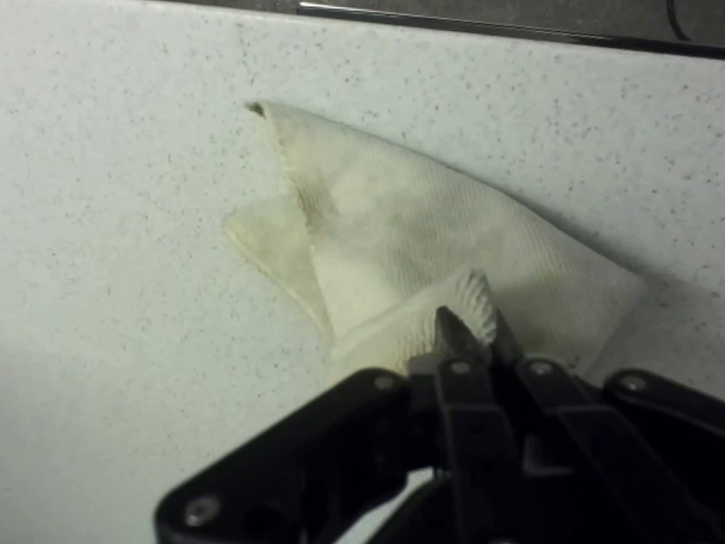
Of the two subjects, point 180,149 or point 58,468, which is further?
point 58,468

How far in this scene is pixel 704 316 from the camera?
234 millimetres

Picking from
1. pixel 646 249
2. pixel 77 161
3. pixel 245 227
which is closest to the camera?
pixel 646 249

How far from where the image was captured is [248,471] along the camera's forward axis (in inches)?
3.68

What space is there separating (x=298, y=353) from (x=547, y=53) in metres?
0.207

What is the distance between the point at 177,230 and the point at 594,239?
231 millimetres

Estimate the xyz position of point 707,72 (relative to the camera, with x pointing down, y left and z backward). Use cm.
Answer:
(-7.3, -12.6, -20.3)

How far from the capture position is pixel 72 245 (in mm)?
372

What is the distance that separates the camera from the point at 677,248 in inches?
9.00

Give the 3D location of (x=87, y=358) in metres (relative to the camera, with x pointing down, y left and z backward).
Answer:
(0.064, 0.202, -0.409)

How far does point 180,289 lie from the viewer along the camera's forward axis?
1.145 ft

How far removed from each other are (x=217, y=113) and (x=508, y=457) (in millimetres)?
253

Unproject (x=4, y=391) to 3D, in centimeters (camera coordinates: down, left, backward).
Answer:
(10.0, 30.1, -46.8)

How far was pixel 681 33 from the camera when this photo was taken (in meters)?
0.904

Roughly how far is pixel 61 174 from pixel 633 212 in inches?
13.00

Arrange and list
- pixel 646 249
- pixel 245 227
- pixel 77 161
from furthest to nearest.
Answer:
pixel 77 161 → pixel 245 227 → pixel 646 249

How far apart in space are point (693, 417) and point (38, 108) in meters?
0.375

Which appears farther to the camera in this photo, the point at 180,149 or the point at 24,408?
the point at 24,408

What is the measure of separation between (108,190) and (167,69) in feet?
0.298

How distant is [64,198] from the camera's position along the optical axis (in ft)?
1.179

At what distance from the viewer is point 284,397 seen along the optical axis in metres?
0.347

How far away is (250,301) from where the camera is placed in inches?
12.99

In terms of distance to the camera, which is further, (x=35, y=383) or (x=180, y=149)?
(x=35, y=383)
